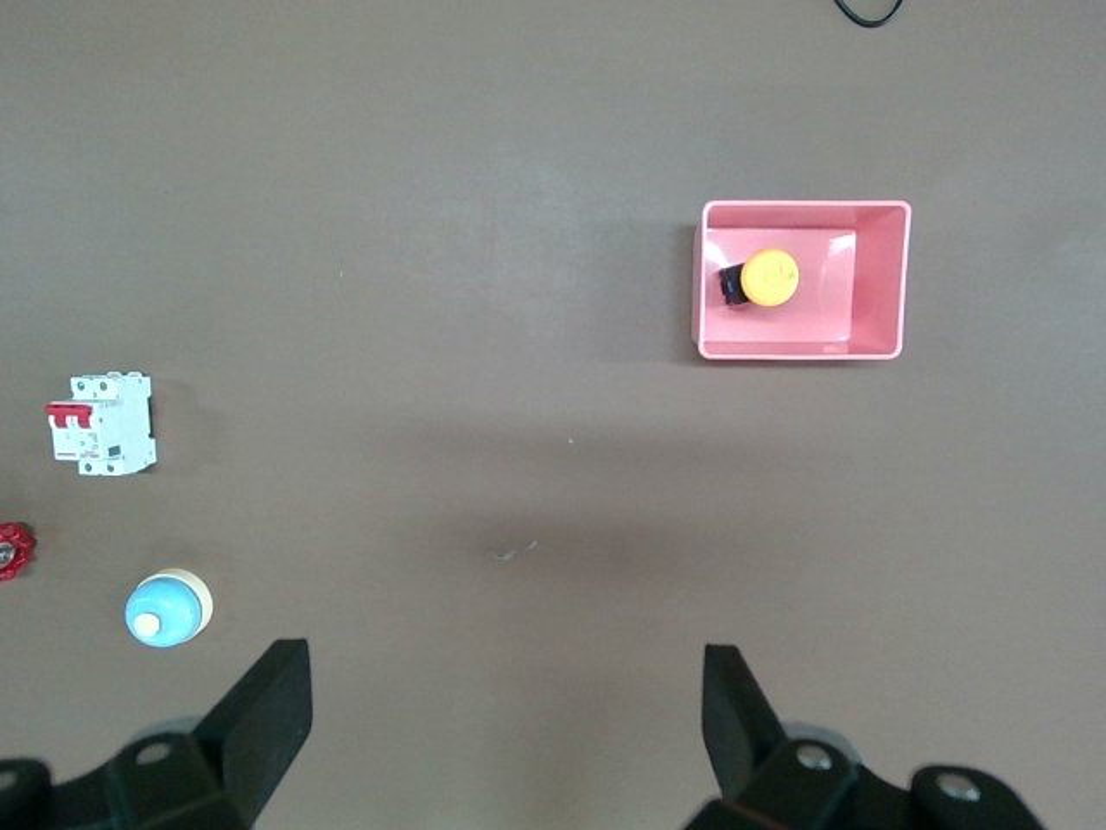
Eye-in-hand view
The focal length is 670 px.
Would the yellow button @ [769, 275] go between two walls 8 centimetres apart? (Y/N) Y.
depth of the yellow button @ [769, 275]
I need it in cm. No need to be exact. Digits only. 45
